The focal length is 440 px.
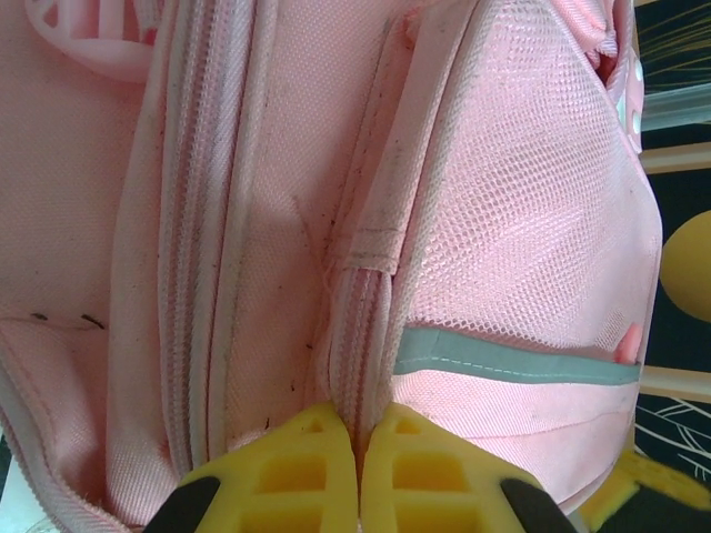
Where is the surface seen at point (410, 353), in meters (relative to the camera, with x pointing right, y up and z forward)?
(0.013, -0.019, 0.101)

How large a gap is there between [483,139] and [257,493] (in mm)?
87

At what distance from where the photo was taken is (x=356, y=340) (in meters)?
0.086

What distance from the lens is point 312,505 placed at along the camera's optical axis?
0.191 ft

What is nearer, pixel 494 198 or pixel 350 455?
pixel 350 455

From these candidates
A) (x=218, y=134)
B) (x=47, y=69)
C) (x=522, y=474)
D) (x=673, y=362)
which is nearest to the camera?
(x=522, y=474)

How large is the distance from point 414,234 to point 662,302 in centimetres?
73.5

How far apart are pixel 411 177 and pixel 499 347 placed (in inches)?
2.38

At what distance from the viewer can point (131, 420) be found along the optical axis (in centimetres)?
10.8

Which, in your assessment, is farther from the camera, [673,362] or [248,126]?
[673,362]

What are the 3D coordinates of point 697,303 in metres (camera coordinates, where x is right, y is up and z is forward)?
(0.504, -0.051, 0.638)

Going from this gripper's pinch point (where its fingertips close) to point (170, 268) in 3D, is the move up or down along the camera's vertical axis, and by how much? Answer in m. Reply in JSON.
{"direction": "up", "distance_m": 0.034}

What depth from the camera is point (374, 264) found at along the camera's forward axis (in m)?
0.087

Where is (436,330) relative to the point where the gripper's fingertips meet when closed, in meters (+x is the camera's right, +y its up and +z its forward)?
(0.018, 0.020, 0.011)

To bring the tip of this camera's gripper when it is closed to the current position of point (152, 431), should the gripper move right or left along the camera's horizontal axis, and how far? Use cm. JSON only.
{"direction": "left", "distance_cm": 5.1}

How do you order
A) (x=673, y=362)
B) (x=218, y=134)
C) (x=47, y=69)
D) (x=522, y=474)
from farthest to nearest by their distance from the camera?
(x=673, y=362), (x=47, y=69), (x=218, y=134), (x=522, y=474)

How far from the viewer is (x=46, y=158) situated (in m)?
0.116

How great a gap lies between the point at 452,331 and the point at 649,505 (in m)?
0.179

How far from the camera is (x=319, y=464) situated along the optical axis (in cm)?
7.0

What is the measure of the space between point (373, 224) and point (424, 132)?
2.2 centimetres

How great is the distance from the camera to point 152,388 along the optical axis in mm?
107

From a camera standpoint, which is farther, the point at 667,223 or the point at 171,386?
the point at 667,223

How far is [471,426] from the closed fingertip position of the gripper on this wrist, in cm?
4.5

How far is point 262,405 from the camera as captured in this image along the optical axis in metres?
0.107

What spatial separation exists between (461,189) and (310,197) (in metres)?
0.036

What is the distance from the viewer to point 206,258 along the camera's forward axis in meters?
0.097

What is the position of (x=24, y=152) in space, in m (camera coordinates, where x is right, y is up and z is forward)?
(-0.087, 0.031, 0.116)
